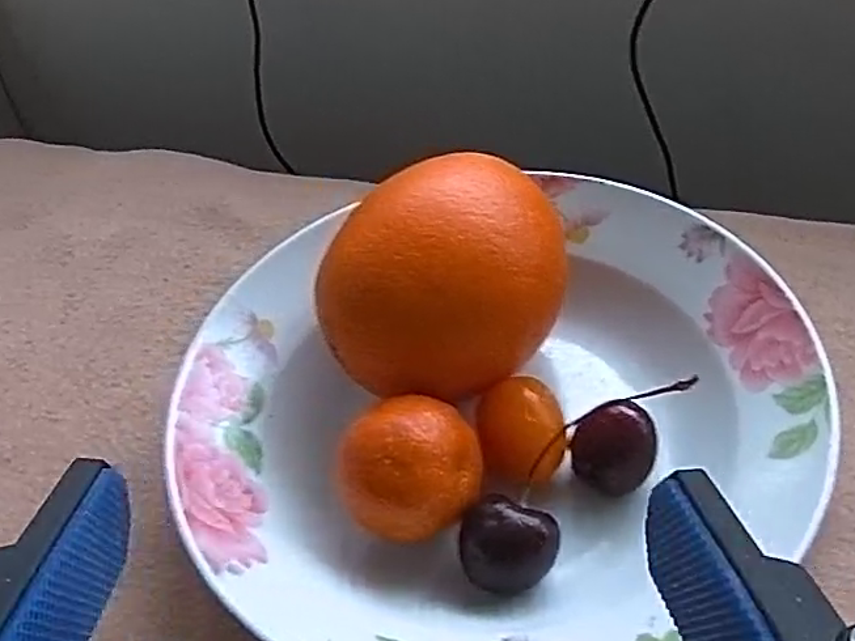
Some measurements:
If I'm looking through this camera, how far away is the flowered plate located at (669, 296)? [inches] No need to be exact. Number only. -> 9
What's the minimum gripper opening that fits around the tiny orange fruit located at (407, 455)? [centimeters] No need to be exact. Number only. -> 4
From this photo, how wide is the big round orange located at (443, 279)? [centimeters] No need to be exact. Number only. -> 7
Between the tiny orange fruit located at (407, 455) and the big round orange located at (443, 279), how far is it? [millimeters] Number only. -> 45
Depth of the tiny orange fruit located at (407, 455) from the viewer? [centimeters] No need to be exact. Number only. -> 19
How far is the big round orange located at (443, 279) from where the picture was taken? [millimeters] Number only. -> 201
